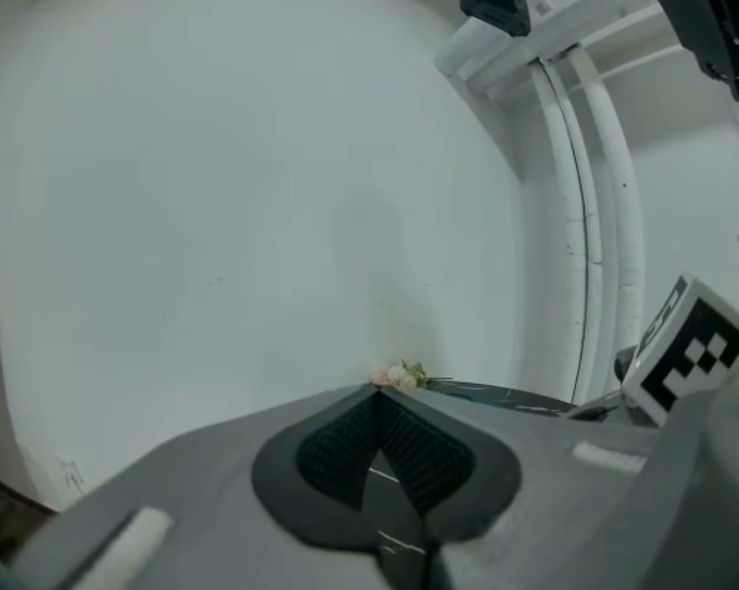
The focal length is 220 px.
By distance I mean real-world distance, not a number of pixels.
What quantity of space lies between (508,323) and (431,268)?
1.647 feet

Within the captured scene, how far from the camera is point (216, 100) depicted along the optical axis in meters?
0.38

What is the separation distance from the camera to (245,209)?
450 millimetres

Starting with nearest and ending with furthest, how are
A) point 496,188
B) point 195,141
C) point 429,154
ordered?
point 195,141, point 429,154, point 496,188

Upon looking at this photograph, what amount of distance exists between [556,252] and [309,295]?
3.303 feet

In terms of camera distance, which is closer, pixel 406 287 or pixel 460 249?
pixel 406 287

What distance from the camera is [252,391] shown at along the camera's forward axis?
19.02 inches

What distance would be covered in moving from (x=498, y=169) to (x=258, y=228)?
984mm

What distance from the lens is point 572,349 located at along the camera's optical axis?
0.55 meters

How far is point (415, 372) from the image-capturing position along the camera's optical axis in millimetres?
542

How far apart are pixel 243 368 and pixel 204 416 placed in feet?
0.55

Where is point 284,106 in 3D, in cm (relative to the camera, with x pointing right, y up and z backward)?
(-23.5, 50.1, -44.8)

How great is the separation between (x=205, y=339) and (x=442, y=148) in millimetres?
923

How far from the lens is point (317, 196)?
0.51m

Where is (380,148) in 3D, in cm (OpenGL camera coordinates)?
(3.1, 43.5, -57.0)

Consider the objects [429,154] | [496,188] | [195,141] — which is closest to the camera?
[195,141]

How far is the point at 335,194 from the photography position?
53.1cm

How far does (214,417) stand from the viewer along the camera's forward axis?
0.45 metres

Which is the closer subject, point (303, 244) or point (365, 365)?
point (303, 244)

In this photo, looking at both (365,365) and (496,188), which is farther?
(496,188)

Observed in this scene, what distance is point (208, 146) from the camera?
1.285 ft

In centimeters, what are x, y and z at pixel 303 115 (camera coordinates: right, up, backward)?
(-18.4, 48.3, -47.1)

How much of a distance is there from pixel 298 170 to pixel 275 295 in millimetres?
317
